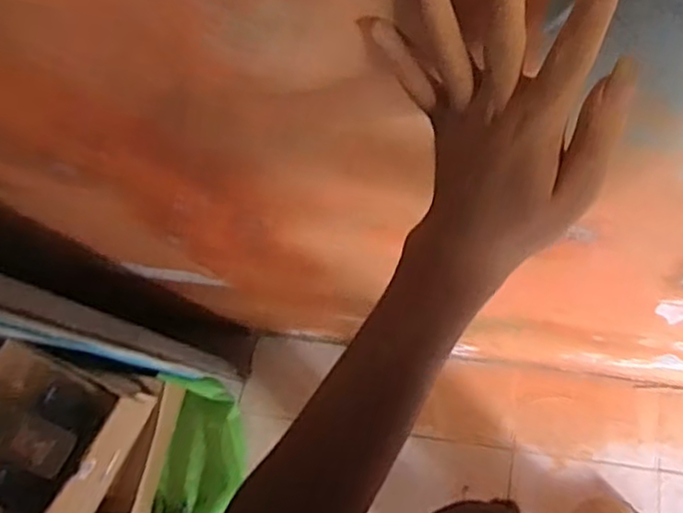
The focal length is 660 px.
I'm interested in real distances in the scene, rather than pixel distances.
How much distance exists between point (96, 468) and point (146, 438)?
162 mm

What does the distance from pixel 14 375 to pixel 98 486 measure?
0.263 m

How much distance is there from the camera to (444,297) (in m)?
0.344

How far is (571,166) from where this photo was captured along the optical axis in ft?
0.981

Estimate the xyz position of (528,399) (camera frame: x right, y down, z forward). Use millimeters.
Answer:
(395, 296, 1377)

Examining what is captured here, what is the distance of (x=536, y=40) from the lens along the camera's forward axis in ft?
0.964

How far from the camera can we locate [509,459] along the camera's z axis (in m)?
1.372

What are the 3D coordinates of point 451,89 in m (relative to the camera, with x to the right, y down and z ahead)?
(0.054, -0.081, 0.313)

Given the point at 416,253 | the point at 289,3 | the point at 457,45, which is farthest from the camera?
the point at 416,253

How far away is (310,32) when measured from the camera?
34.9 cm

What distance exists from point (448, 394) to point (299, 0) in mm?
1176

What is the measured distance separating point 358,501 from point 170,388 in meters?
1.185

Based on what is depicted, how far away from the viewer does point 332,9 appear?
1.058 feet

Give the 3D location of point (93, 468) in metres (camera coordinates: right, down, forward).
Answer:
(-0.410, 0.356, 1.344)

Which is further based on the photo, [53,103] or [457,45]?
[53,103]

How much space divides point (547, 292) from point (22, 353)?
94.4 cm

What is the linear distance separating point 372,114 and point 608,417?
111.8cm

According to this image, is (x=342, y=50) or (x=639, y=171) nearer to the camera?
(x=342, y=50)

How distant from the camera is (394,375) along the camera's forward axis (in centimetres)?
37.2

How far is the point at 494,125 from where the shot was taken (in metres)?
0.309

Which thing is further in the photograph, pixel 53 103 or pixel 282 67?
pixel 53 103

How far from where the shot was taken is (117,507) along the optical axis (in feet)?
4.947

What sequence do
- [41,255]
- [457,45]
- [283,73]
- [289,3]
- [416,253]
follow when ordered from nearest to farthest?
[457,45] < [289,3] < [416,253] < [283,73] < [41,255]
